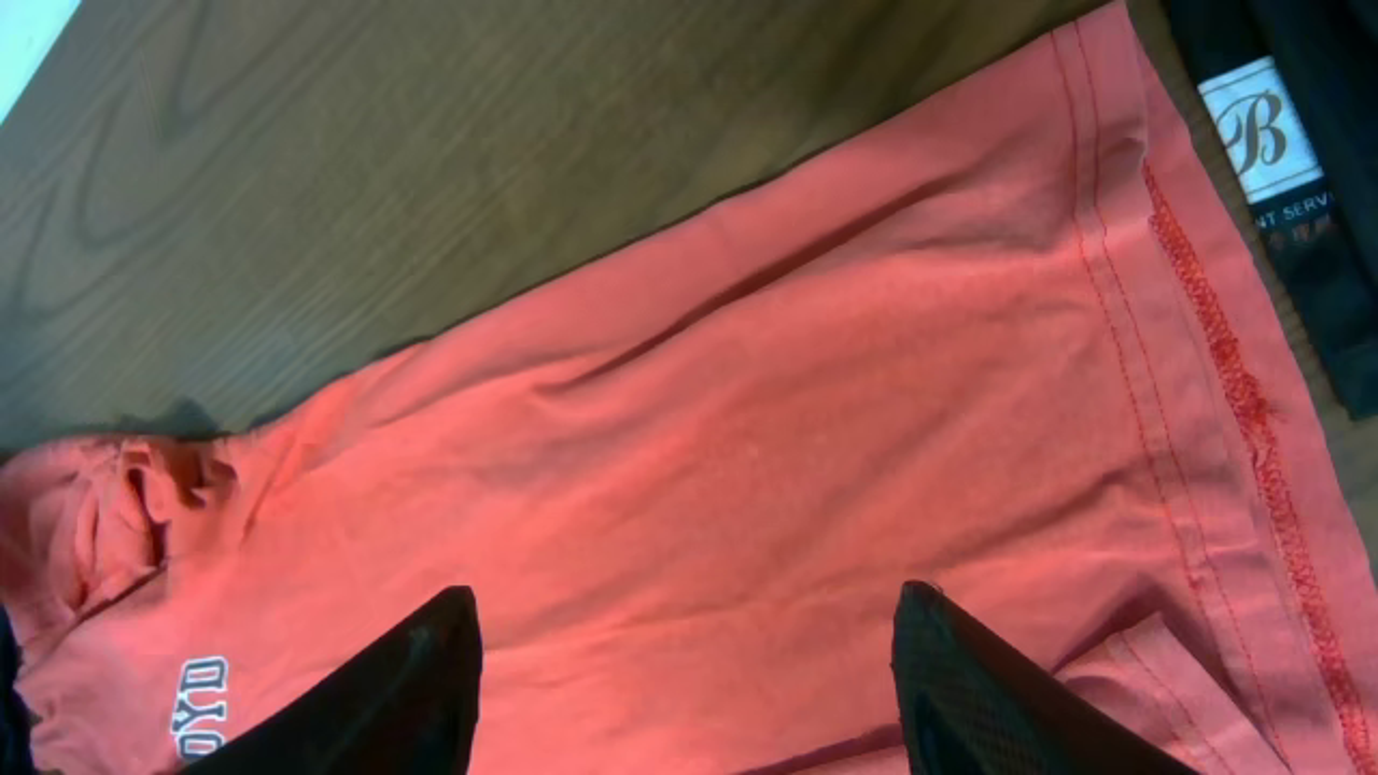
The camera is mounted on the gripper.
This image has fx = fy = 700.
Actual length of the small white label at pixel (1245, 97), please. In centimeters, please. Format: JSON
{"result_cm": 3.6}
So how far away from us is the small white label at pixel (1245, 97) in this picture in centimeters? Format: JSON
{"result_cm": 19.0}
